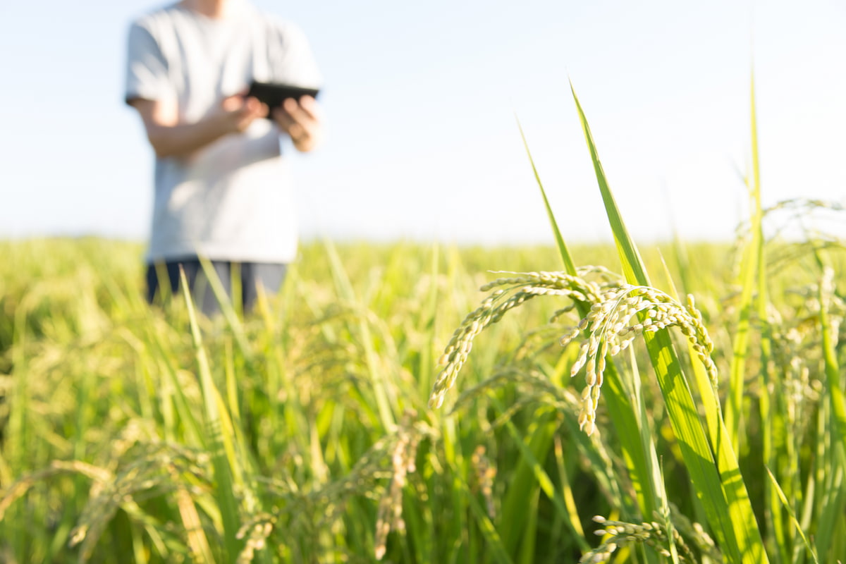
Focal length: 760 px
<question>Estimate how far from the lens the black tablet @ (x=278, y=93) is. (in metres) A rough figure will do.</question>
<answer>1.8 m</answer>
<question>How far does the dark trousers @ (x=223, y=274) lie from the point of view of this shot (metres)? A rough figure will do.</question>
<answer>2.1 m</answer>
